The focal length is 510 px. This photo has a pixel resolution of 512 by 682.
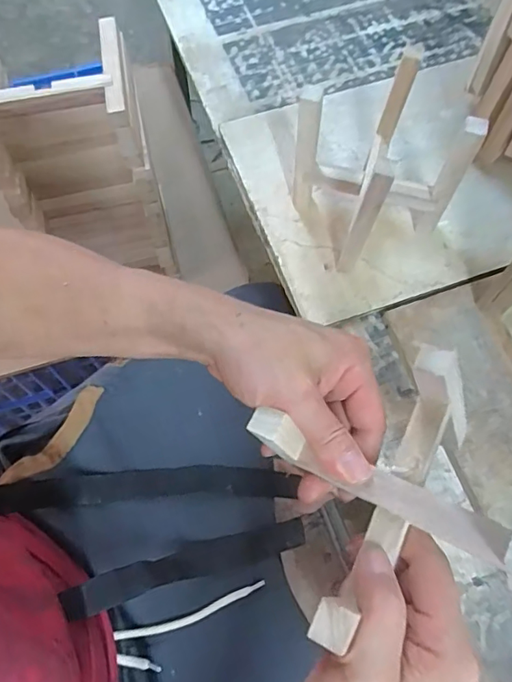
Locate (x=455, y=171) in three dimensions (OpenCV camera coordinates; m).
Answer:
(0.187, -0.159, 0.483)

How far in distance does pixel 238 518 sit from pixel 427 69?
60.8cm

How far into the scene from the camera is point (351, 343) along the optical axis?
31.4 cm

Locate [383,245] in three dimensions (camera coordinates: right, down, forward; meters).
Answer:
(0.136, -0.103, 0.552)

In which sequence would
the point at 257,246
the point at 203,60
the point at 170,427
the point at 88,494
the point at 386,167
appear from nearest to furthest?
the point at 386,167 < the point at 88,494 < the point at 170,427 < the point at 203,60 < the point at 257,246

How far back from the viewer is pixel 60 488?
456 millimetres

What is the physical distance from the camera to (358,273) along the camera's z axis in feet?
1.792

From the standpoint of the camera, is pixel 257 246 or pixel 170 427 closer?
pixel 170 427

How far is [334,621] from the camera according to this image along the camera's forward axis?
240mm

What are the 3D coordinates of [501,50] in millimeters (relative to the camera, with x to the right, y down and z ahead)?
(234, -277, 490)

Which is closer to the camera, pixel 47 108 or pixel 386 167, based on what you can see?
pixel 386 167

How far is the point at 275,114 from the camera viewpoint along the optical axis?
24.99 inches

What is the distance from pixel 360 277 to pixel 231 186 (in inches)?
35.38

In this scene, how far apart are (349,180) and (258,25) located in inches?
13.78

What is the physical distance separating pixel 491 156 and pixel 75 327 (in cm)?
49.9

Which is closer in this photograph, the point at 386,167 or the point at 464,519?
the point at 464,519

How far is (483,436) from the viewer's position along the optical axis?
1.548 feet

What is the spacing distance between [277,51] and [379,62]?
0.452 feet

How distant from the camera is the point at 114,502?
46.7cm

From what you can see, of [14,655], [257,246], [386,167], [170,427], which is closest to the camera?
[14,655]

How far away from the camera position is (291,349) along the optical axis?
0.294 m

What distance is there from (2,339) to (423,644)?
11.79 inches

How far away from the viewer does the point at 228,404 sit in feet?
1.680
